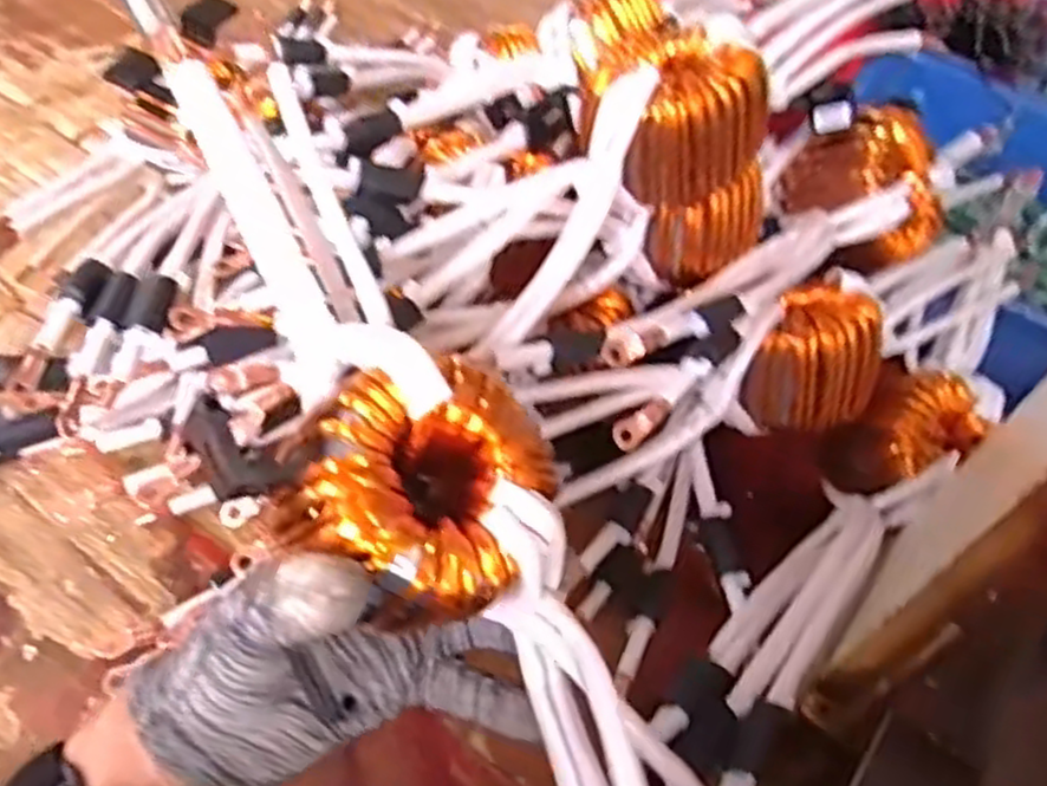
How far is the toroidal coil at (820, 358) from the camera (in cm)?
43.6
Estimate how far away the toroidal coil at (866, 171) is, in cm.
48.5
